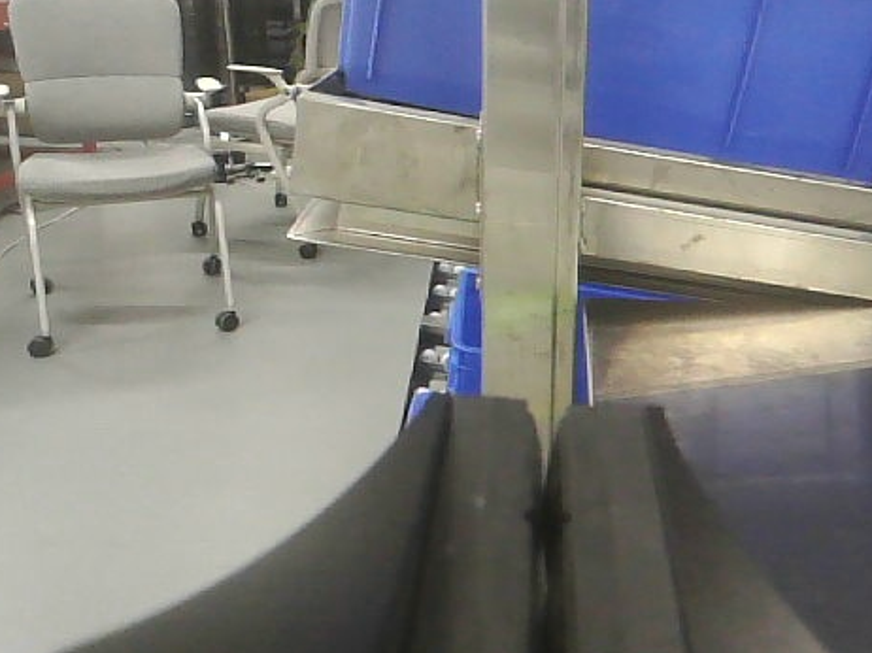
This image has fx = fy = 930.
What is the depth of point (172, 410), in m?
2.070
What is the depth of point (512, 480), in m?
0.098
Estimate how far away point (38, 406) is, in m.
2.048
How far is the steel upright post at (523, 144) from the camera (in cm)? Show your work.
Physical size ≈ 6.5 cm
Opposite edges: (480, 144), (580, 145)
Size in the image = √((580 - 480)² + (145 - 144)²) = 100 px
Depth = focal length × physical size / size in the image = 930 × 6.5 / 100 = 60.5 cm
